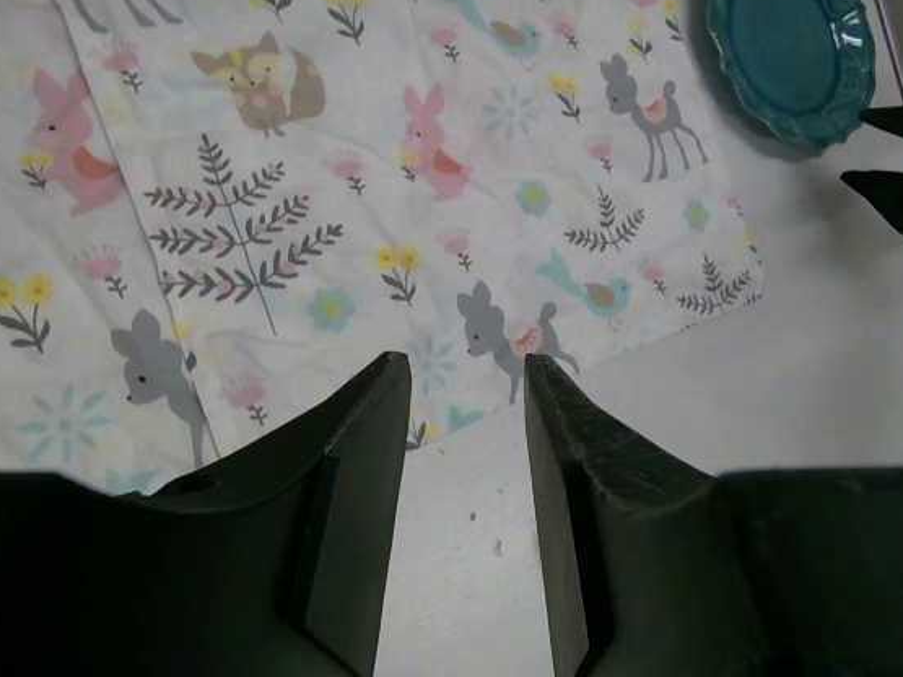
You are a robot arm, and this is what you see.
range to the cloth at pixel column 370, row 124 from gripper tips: 28.5 cm
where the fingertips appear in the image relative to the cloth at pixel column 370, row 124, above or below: below
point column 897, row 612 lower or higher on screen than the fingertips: lower
